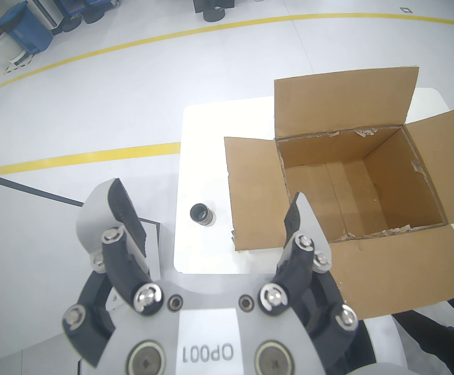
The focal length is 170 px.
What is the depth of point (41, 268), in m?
0.37
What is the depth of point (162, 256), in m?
1.07
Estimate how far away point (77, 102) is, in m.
1.64
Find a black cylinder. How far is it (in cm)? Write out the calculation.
Position in the image: (201, 214)
Endpoints: (195, 221), (208, 208)
Span in pixels = √((208 − 195)² + (221 − 208)²) = 18 px
True span ≈ 4.7 cm
Distance from the camera = focal length × true span ÷ span in pixels = 170 × 4.7 ÷ 18 = 44.4 cm
